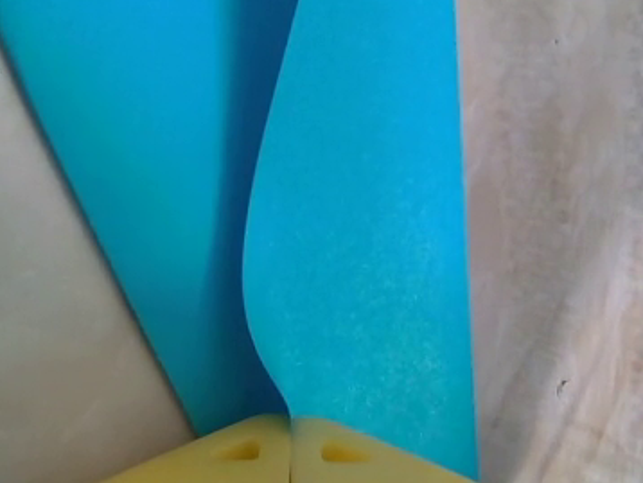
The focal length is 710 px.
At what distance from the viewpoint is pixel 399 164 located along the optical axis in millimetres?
112

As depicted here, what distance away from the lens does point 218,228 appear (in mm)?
86

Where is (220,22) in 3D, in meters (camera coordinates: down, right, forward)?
(-0.026, -0.012, 0.081)

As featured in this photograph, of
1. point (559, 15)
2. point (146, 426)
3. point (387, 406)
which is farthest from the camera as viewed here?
point (559, 15)

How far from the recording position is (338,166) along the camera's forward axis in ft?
0.331

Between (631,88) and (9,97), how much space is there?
245 millimetres

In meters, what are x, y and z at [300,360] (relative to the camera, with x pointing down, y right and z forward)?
(0.016, -0.003, 0.101)

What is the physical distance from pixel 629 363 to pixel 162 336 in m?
0.272

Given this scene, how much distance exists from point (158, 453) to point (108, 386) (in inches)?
0.51

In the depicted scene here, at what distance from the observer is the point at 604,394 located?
0.901ft

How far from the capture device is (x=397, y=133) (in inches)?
4.35

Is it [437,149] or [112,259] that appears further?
[437,149]

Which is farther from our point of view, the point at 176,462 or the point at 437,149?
the point at 437,149

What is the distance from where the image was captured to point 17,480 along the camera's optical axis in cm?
7.1

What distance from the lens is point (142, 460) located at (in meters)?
0.084

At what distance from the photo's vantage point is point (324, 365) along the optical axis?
0.343 feet

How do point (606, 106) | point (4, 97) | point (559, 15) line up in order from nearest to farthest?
1. point (4, 97)
2. point (559, 15)
3. point (606, 106)

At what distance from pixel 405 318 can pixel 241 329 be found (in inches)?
1.43

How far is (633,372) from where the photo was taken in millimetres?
312

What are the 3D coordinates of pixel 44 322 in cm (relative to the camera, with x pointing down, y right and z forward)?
(0.8, -2.8, 7.1)

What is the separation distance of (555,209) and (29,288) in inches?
6.45

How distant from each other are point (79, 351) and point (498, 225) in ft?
0.380
